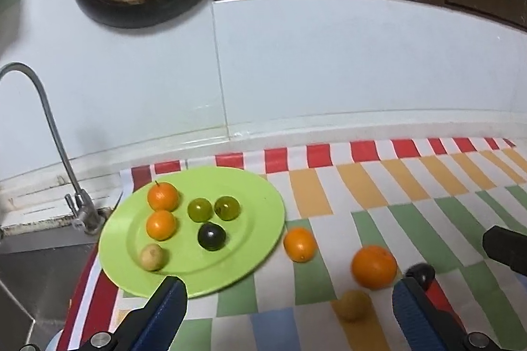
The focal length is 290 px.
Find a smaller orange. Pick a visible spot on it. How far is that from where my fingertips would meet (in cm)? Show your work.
Where the fingertips would meet: pixel (288, 277), depth ≈ 13.1 cm
Smaller orange: pixel (299, 242), depth ≈ 27.0 cm
Ahead = object depth − fingertip depth = 27.0 − 13.1 = 13.9 cm
Right of the fingertips ≈ 0.9 cm
Down from the fingertips ≈ 0.3 cm
Straight-line distance = √(ahead² + right² + down²) = √(13.9² + 0.9² + 0.3²) = 13.9 cm
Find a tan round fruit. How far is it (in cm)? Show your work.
Location: (352, 306)
Edge pixels: (338, 317), (368, 294)
Size in pixels = √((368 − 338)² + (317 − 294)²) = 38 px
Actual size ≈ 3.0 cm
Distance = focal length × actual size ÷ size in pixels = 290 × 3.0 ÷ 38 = 22.9 cm
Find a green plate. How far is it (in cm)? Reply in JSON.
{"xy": [254, 234], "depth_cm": 29.9}
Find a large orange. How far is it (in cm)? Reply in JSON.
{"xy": [373, 265], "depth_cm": 23.5}
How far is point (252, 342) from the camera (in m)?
0.21
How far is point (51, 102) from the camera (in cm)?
32.3
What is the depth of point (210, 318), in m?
0.23
